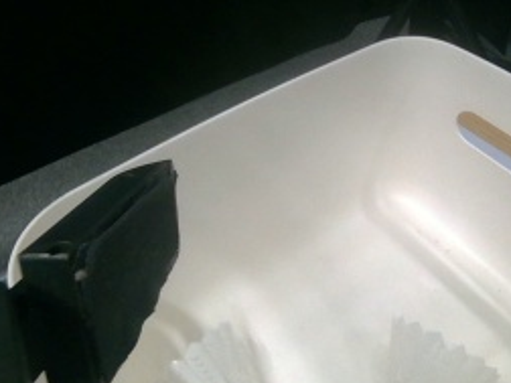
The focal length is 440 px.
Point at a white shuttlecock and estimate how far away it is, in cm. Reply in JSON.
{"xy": [439, 377], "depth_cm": 26.8}
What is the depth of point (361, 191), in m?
0.358
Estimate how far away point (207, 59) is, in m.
1.243
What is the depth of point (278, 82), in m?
1.375
